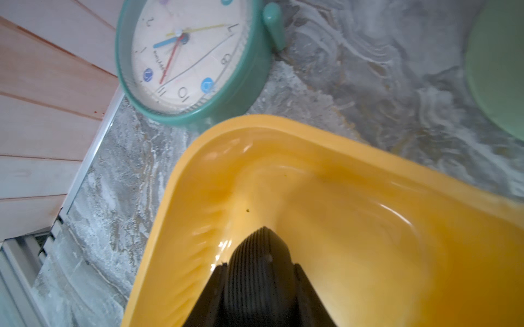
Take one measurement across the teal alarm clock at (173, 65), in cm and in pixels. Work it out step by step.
Physical size ≈ 12.3 cm
Opposite edges: (116, 65), (270, 65)
Apparent size = 270 - 116 = 154 px
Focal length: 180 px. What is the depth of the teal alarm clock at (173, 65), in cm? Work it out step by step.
Distance = focal length · physical size / apparent size = 180 · 12.3 / 154 = 14.4 cm
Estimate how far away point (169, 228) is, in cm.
10.5
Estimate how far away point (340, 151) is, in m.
0.076
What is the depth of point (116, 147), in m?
0.199
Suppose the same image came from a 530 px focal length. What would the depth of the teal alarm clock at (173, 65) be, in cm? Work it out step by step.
Distance = focal length · physical size / apparent size = 530 · 12.3 / 154 = 42.3 cm
